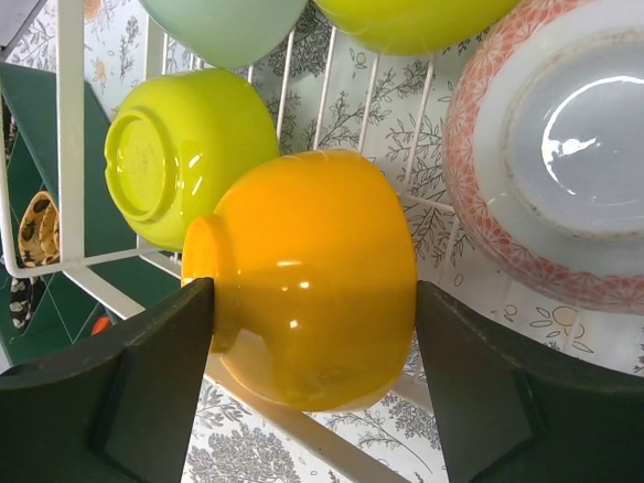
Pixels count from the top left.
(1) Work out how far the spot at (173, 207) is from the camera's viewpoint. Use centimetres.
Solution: 21.6
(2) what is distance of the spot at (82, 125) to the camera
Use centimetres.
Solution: 24.8
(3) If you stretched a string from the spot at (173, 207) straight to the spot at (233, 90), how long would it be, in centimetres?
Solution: 6.9
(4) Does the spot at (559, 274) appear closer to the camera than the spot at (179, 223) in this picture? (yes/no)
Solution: Yes.
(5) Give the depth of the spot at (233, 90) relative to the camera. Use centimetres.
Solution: 22.5
